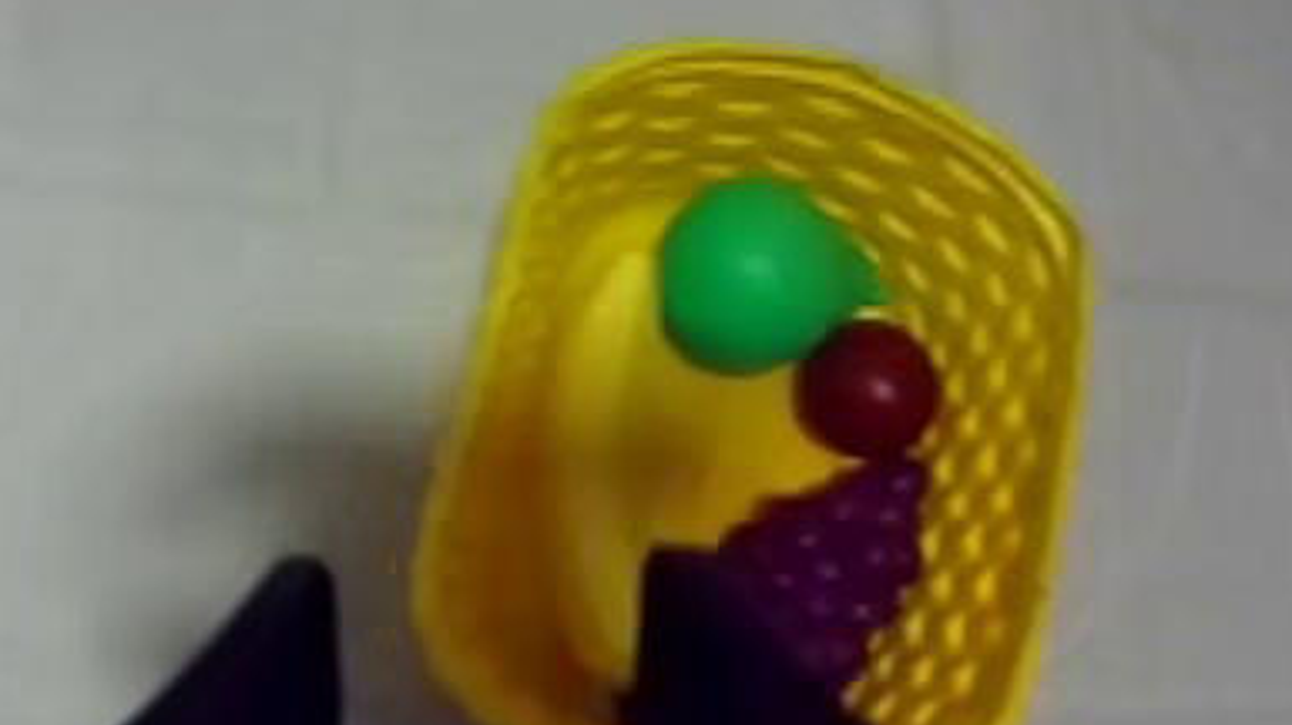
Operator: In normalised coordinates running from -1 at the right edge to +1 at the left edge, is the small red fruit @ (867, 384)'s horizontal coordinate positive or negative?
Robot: negative
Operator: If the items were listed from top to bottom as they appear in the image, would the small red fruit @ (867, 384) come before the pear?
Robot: no
